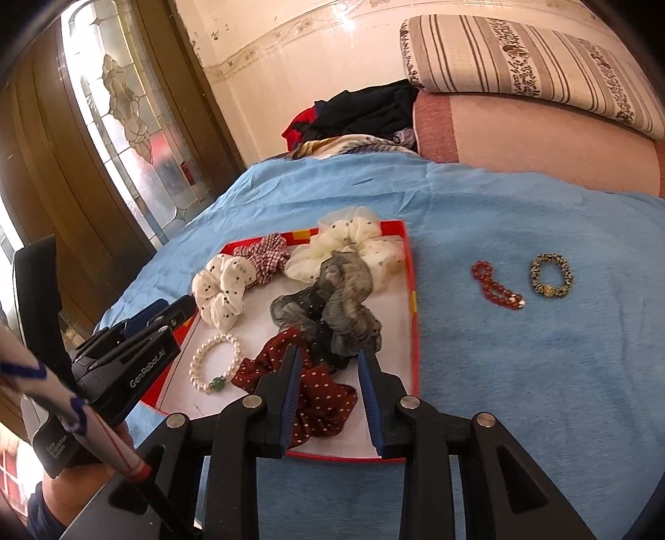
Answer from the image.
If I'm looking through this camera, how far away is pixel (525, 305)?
around 19.4 centimetres
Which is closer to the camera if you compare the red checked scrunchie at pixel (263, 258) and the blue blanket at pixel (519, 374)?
the blue blanket
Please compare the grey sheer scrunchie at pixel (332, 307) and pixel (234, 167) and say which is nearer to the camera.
the grey sheer scrunchie at pixel (332, 307)
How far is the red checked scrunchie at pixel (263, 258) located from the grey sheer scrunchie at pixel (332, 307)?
around 15.5 centimetres
